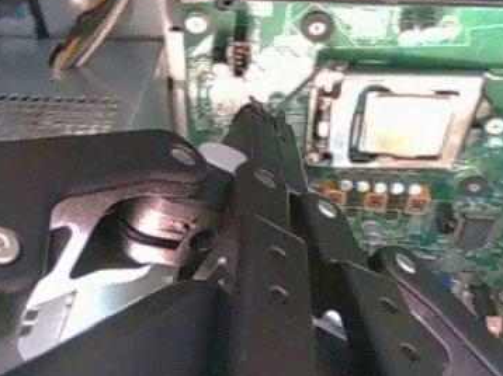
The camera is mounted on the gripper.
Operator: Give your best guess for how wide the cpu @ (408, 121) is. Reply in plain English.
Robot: A grasp on the cpu @ (408, 121) requires a jaw opening of about 3.8 cm.
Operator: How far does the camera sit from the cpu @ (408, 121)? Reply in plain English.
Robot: In this image, the depth of the cpu @ (408, 121) is roughly 22.0 cm.
